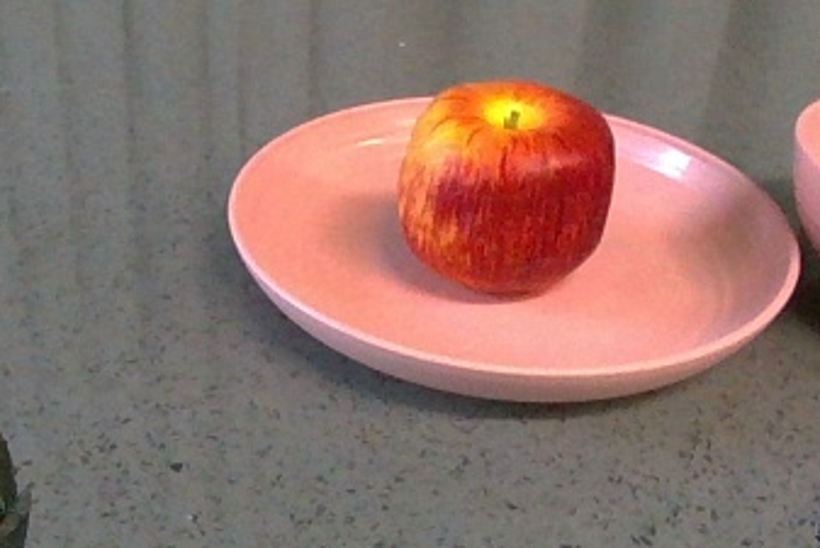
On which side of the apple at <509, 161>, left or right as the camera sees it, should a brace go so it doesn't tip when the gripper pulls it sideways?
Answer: left
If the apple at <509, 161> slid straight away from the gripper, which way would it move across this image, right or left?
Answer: right
